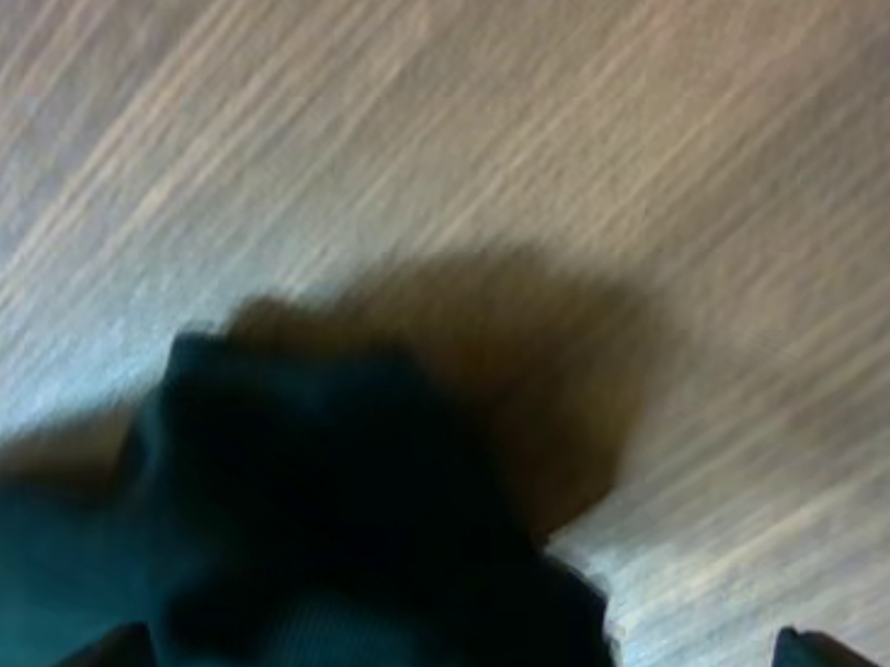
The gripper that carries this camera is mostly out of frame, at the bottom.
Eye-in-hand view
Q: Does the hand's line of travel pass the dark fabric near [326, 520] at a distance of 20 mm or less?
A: No.
